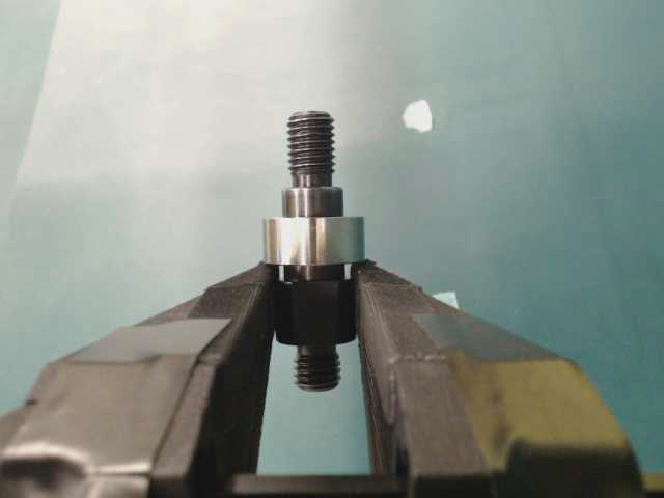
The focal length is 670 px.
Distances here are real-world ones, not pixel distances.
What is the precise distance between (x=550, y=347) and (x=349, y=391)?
0.07 metres

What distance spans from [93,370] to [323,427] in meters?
0.16

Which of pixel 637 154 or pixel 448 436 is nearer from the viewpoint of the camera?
pixel 448 436

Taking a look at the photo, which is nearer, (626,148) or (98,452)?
(98,452)

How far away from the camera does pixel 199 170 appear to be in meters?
0.29

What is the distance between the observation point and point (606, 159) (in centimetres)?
27.0

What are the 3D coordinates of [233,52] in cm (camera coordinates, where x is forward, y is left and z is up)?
(32.4, 4.5, 9.9)

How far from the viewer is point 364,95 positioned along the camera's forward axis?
300mm

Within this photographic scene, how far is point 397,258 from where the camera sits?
259 millimetres

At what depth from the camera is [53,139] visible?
1.016ft

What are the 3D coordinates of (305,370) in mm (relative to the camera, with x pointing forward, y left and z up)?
(155, 5, -26)

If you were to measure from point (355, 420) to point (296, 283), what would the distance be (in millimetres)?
95

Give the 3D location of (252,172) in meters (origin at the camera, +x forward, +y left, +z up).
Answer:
(0.287, 0.032, 0.037)

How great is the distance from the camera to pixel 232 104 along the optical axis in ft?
1.01

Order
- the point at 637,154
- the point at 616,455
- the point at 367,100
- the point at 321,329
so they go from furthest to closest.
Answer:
1. the point at 367,100
2. the point at 637,154
3. the point at 321,329
4. the point at 616,455

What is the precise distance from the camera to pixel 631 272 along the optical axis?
0.25m

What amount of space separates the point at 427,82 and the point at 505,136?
45mm

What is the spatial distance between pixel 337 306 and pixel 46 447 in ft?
0.30

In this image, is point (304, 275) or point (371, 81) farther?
point (371, 81)

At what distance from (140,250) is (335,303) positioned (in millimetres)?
145

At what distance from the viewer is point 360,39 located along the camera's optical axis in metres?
0.32

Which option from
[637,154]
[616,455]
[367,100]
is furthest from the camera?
[367,100]

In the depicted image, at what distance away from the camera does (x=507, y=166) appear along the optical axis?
274 mm
